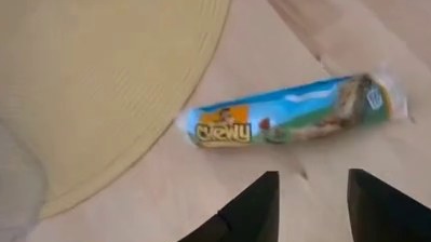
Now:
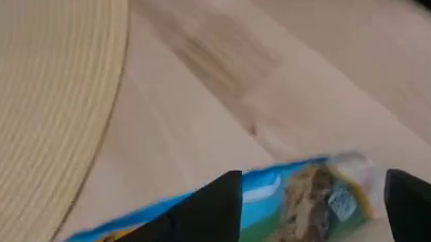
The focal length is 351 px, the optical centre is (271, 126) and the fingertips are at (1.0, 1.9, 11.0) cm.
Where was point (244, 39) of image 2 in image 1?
out of view
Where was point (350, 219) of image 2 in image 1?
[378, 111]
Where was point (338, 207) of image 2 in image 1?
[372, 99]
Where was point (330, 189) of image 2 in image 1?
[369, 87]
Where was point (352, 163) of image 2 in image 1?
[383, 77]
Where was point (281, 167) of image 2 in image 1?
[337, 80]
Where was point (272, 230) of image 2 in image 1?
[328, 113]
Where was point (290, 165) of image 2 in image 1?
[343, 78]
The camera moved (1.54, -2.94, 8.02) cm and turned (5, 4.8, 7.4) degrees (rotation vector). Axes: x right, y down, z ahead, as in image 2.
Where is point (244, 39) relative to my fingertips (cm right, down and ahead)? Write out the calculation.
In image 1: out of view, so can't triangulate
Depth by eye ≈ 17.6 cm
Right of the camera = (x − centre x) × depth ÷ focal length = (244 − 271) × 17.6 ÷ 351 = -1.4 cm
Down from the camera = (y − centre y) × depth ÷ focal length = (39 − 126) × 17.6 ÷ 351 = -4.4 cm
Offset = (right, down, depth) − fingertips = (-1.4, -4.4, 17.6) − (1.0, 1.9, 11.0) = (-2.4, -6.3, 6.6) cm
Between the fingers? no
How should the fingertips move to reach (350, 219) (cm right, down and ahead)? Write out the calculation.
In image 1: (378, 111)
Lens distortion: small
Without the rotation = (378, 111) rotated by (-5, -4.8, -7.4) degrees = (346, 130)
Parallax in y = 130 − 219 = -89 px
Pixels from centre = 130 − 126 = 4 px
Depth = (focal length × move down − pixels from centre × move ahead) ÷ parallax = (351 × (-2.94) − 4 × 8.02) ÷ (-89) = (-1031.94 − 32.08) ÷ (-89) = -1064.02 ÷ (-89) = 12.0 cm
Right of the camera = (x − centre x) × depth ÷ focal length = (350 − 271) × 12.0 ÷ 351 = 2.7 cm
Down from the camera = (y − centre y) × depth ÷ focal length = (219 − 126) × 12.0 ÷ 351 = 3.2 cm
Offset = (right, down, depth) − fingertips = (2.7, 3.2, 12.0) − (1.0, 1.9, 11.0) = (1.7, 1.3, 1.0) cm
Between the fingers? maybe
